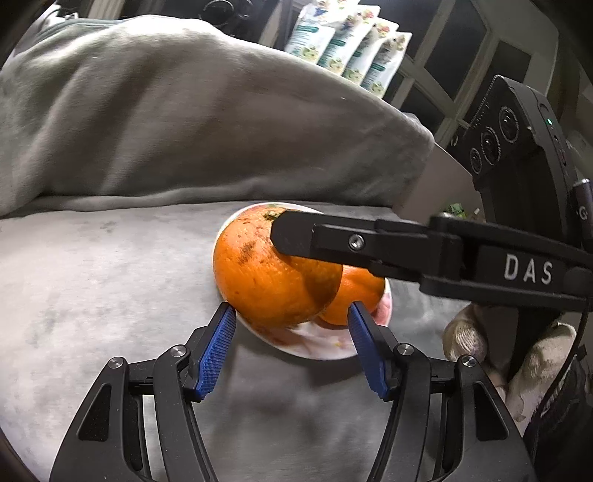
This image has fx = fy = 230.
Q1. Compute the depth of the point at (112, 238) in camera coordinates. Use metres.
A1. 0.175 metres

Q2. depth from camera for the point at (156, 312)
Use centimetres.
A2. 15.2 centimetres

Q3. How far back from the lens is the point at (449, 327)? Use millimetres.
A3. 94 millimetres

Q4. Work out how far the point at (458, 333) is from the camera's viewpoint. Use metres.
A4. 0.085 metres

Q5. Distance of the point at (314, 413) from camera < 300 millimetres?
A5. yes

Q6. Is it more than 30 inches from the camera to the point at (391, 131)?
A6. no

